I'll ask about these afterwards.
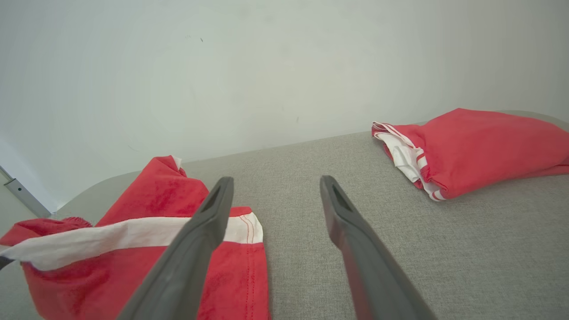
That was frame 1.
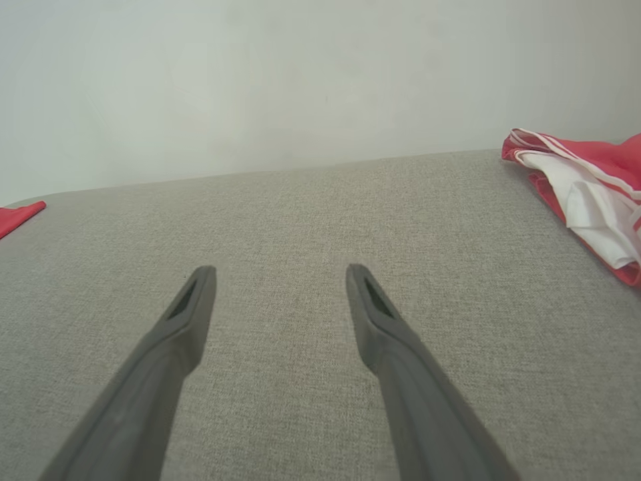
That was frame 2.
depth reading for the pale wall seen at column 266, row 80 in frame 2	0.453 metres
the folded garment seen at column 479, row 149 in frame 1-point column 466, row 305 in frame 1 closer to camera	Point column 466, row 305 in frame 1
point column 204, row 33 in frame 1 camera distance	0.506 metres
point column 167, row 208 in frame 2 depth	0.316 metres
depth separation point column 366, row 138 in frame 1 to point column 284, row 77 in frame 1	0.144 metres
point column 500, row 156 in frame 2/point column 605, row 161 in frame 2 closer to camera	Point column 605, row 161 in frame 2
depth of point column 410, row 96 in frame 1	0.503 metres
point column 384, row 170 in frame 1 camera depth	0.286 metres
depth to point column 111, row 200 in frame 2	0.371 metres
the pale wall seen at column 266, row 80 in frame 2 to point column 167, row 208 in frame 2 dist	0.249 metres
